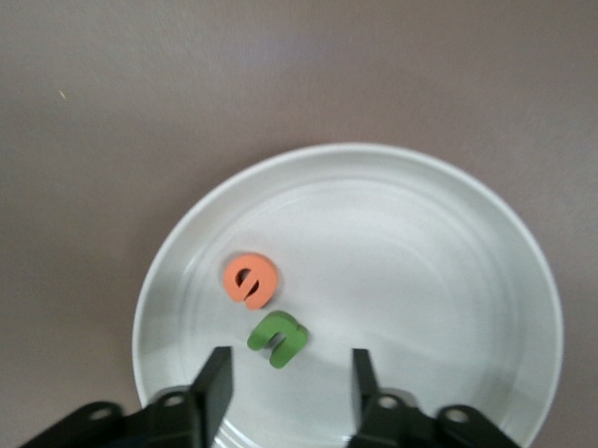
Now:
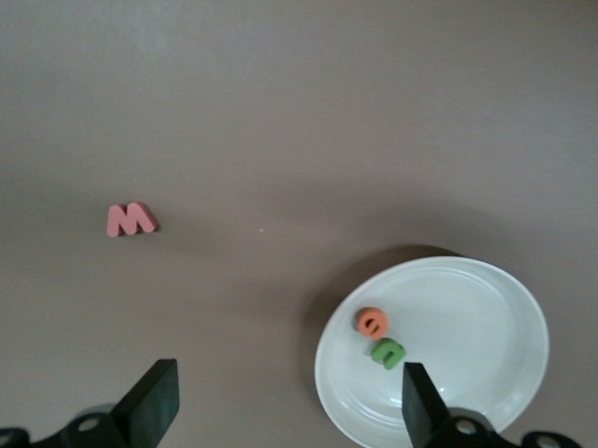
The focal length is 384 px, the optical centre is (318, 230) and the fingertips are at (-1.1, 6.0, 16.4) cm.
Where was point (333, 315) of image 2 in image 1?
[166, 244]
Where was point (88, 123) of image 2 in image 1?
out of view
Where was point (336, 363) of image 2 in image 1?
[192, 355]
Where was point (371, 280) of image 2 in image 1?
[228, 182]
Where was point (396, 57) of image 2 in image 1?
out of view
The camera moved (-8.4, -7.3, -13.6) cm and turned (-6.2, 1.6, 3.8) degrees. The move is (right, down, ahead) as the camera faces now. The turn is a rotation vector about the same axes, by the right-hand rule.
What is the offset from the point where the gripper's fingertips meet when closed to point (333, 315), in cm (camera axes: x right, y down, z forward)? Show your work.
Same point in image 1: (166, 244)
Lens distortion: small
Without the rotation = (166, 244) rotated by (6.2, -1.6, -3.8) degrees = (153, 213)
Disparity in x = 153 − 333 = -180 px
Pixels from centre = 153 − 318 = -165 px
Depth = (focal length × move right − pixels from centre × move ahead) / disparity = (384 × (-8.4) − (-165) × (-13.6)) / (-180) = (-3225.6 − 2244) / (-180) = -5469.6 / (-180) = 30.4 cm
Right of the camera = (x − centre x) × depth / focal length = (333 − 318) × 30.4 / 384 = 1.2 cm
Down from the camera = (y − centre y) × depth / focal length = (315 − 230) × 30.4 / 384 = 6.7 cm
Offset = (right, down, depth) − fingertips = (1.2, 6.7, 30.4) − (-1.1, 6.0, 16.4) = (2.3, 0.7, 14.0) cm
Between the fingers? no
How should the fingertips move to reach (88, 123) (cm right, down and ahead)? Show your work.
Same point in image 1: out of view, so can't triangulate
Estimated depth ≈ 27.7 cm
Right of the camera ≈ -16.8 cm
Down from the camera ≈ -7.9 cm
Offset = (right, down, depth) − fingertips = (-16.8, -7.9, 27.7) − (-1.1, 6.0, 16.4) = (-15.7, -13.9, 11.3) cm
Between the fingers? no
